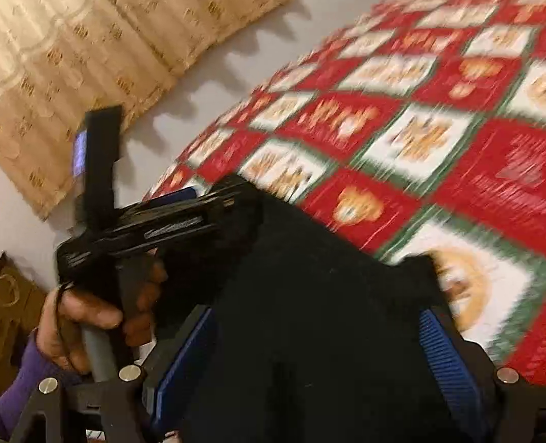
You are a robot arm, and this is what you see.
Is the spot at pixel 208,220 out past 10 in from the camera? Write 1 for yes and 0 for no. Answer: 0
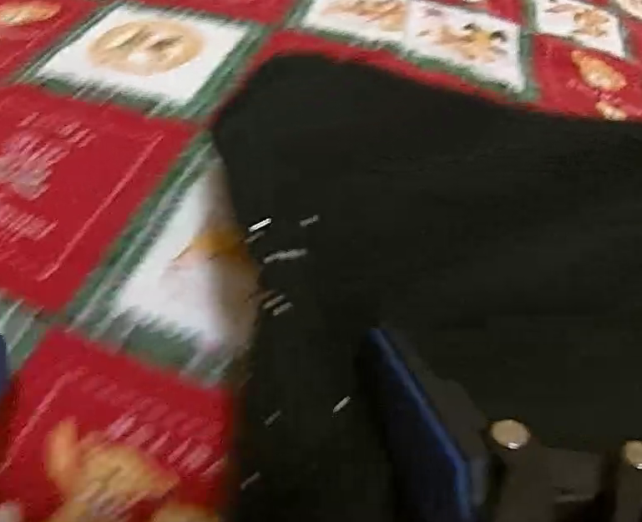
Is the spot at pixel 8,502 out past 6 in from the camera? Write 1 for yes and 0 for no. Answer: 0
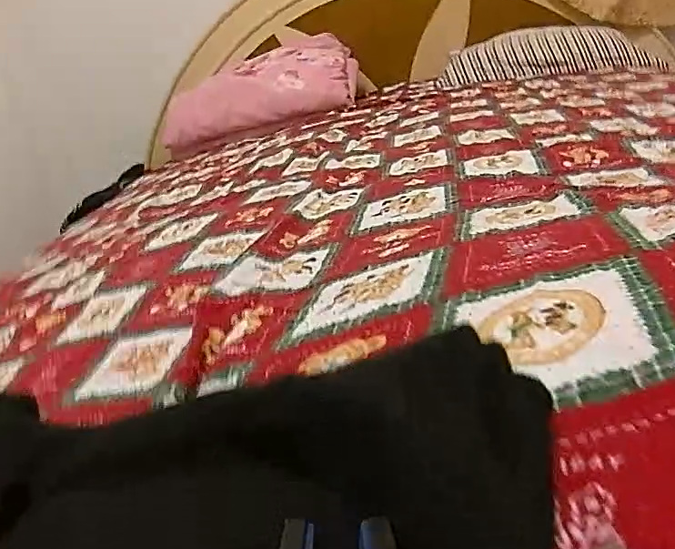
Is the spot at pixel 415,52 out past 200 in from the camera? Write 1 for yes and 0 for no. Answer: 0
